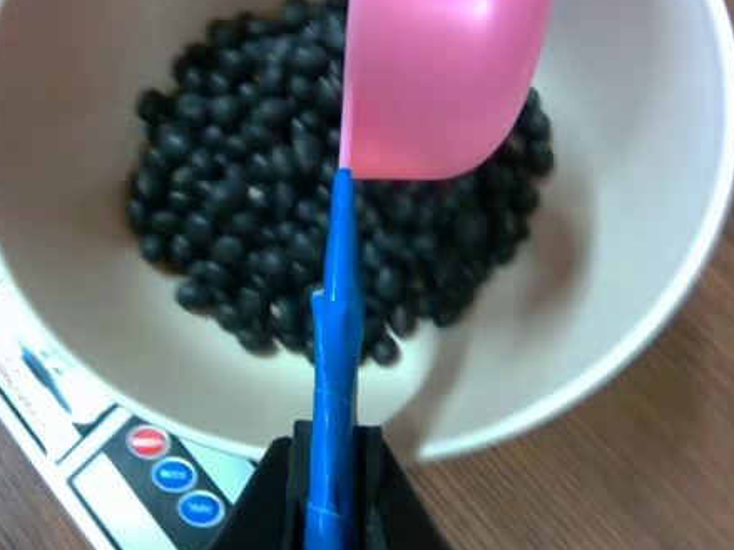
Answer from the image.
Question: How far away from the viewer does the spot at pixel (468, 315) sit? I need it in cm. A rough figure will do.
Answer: 16 cm

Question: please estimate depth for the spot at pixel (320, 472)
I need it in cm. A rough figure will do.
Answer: 7 cm

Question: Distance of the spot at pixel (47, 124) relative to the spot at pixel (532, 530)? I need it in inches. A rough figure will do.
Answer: 8 in

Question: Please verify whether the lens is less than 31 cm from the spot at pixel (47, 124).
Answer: yes

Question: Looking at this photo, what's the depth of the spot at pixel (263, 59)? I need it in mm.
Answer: 163 mm

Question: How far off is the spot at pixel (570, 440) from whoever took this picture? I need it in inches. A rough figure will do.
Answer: 8 in

